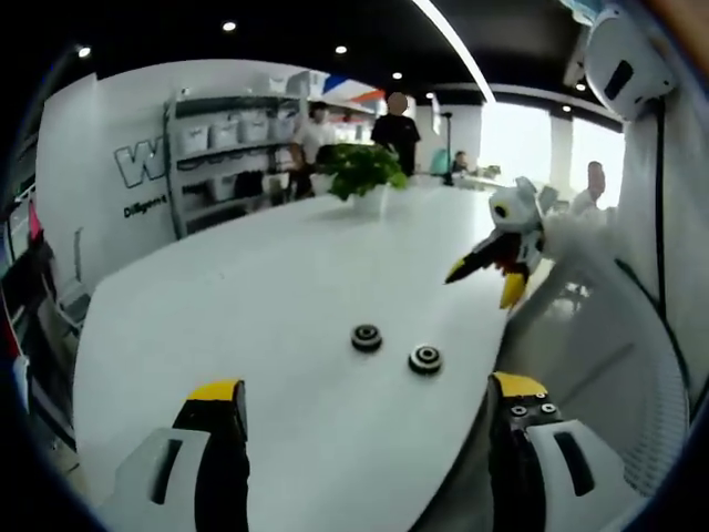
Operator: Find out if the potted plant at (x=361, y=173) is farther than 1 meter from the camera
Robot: No.
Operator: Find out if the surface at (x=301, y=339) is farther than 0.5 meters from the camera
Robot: No.
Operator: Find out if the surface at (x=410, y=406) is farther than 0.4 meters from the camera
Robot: No.
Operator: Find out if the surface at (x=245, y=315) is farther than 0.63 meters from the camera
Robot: No.
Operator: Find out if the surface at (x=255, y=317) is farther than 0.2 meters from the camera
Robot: Yes.
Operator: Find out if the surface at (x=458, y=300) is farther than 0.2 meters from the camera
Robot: Yes.
